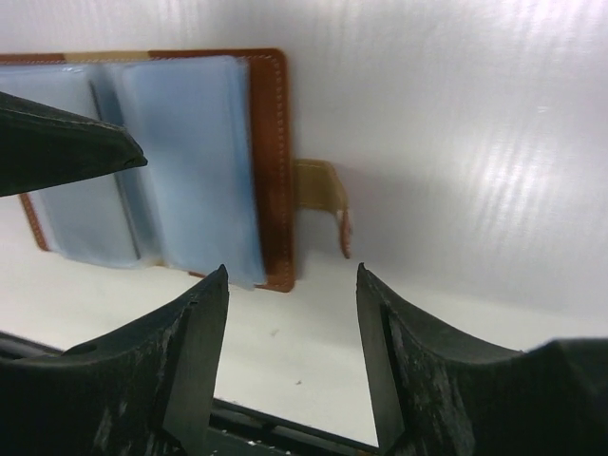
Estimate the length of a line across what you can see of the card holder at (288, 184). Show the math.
Physical size ≈ 9.8 cm
Edges: (173, 52), (177, 267)
Apparent size = √((177 − 173)² + (267 − 52)²) = 215 px
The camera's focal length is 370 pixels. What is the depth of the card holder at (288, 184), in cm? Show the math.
Distance = focal length × physical size ÷ apparent size = 370 × 9.8 ÷ 215 = 16.9 cm
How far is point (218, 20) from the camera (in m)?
0.138
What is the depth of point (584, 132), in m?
0.121
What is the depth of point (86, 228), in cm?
18.5
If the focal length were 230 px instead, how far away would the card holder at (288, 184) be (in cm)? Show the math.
Distance = focal length × physical size ÷ apparent size = 230 × 9.8 ÷ 215 = 10.5 cm
